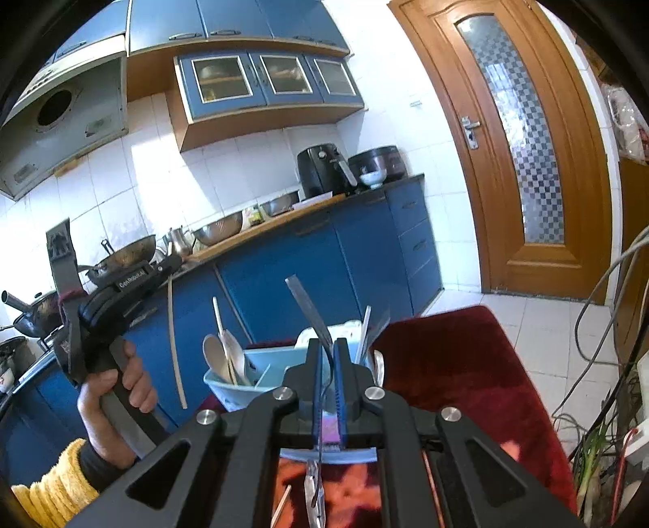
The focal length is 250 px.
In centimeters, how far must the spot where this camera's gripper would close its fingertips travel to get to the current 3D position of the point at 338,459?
20.9

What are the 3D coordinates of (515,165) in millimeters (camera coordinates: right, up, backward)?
(963, 594, -884)

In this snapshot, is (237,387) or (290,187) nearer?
(237,387)

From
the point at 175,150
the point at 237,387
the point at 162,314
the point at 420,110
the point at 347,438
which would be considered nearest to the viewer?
the point at 347,438

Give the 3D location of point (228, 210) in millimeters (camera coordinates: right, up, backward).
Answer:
(-495, 368, -1170)

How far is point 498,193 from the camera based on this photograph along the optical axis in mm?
1029

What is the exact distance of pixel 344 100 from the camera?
1.198m

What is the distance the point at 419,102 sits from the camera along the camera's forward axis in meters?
1.075

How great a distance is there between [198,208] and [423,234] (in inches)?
48.88

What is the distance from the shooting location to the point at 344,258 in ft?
3.266

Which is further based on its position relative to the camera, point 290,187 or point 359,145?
point 359,145

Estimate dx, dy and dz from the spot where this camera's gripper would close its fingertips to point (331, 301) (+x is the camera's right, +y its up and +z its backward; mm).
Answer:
(21, -37, -836)

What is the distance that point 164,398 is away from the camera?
0.581m

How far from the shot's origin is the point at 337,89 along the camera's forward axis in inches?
45.67

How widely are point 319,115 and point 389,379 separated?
150.1 cm

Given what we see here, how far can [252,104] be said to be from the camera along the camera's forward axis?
34.26 inches

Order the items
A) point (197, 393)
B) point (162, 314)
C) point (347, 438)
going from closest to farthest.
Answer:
point (347, 438), point (162, 314), point (197, 393)

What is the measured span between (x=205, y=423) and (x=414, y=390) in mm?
319

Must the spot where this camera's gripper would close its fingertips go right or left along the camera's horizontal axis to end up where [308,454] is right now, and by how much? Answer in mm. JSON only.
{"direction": "left", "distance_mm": 21}

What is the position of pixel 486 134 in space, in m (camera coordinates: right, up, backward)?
(0.829, 0.759, -0.910)

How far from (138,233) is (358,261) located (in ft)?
3.350

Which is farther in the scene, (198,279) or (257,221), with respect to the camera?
(257,221)

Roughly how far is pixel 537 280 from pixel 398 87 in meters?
1.387

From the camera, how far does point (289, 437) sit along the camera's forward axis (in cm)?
6.5

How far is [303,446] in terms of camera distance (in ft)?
0.217

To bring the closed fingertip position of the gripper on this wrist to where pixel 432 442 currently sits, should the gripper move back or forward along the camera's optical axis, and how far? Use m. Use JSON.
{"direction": "back", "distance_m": 0.069}

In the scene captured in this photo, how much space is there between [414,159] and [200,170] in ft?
3.973
